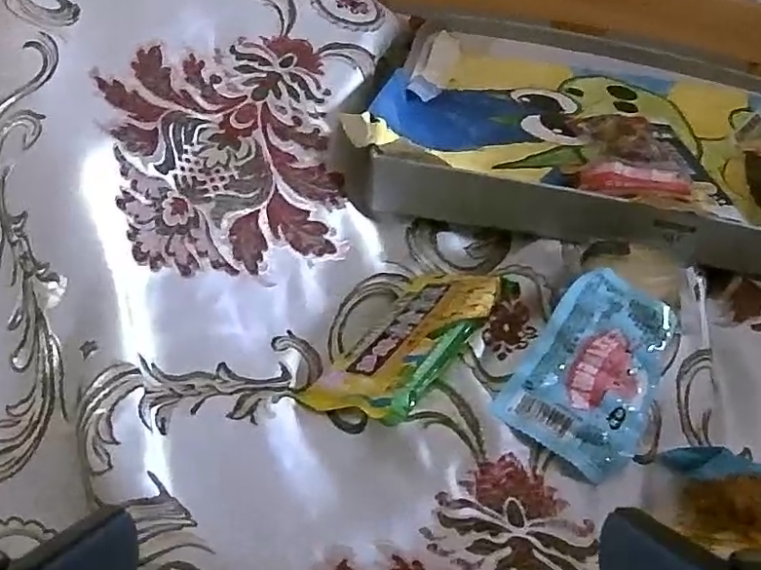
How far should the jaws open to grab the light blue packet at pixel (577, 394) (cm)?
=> 6.0
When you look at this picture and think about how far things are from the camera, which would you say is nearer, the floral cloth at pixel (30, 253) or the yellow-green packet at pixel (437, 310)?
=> floral cloth
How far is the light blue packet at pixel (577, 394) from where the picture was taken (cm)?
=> 30.5
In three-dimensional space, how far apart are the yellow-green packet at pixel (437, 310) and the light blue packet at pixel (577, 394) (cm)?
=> 7.9
